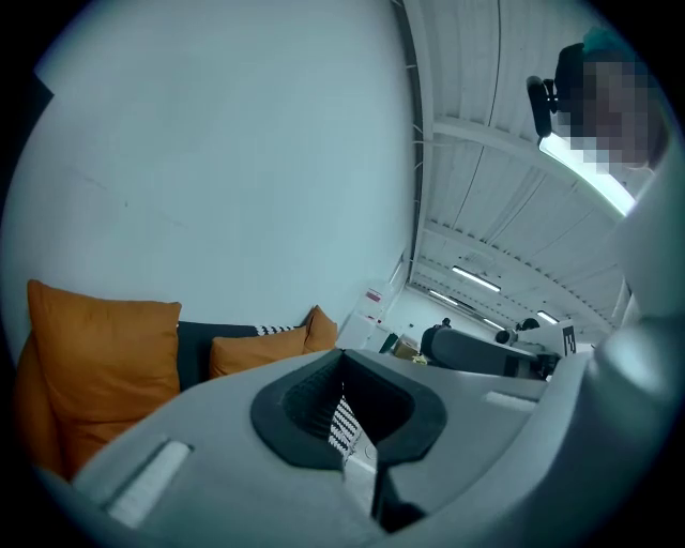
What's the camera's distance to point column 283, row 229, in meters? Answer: 0.651
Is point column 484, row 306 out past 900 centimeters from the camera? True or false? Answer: false
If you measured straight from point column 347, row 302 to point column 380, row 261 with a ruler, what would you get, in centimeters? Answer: 75.8
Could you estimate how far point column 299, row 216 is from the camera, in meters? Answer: 0.695
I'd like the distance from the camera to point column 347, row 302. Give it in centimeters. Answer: 165.1
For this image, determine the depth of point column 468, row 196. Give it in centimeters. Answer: 177.4
